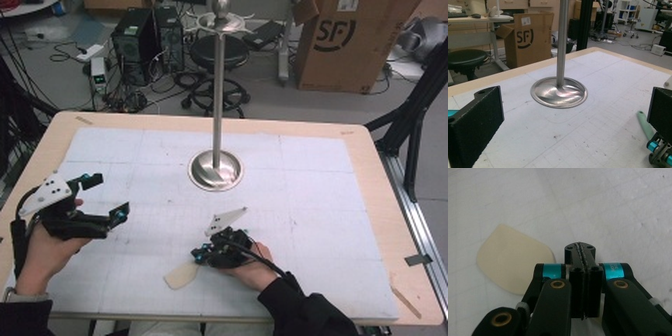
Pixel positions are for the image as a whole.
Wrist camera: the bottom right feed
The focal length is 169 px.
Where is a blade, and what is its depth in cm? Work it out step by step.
Position in the image: (513, 259)
Edges: (494, 282), (531, 237)
Size in pixels = sqrt((531 - 494)^2 + (282 - 237)^2) = 58 px
True size: about 4.3 cm
Distance = focal length * true size / size in pixels = 169 * 4.3 / 58 = 12.5 cm
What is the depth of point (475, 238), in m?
0.145
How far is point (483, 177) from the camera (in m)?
0.188
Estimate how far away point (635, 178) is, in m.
0.140
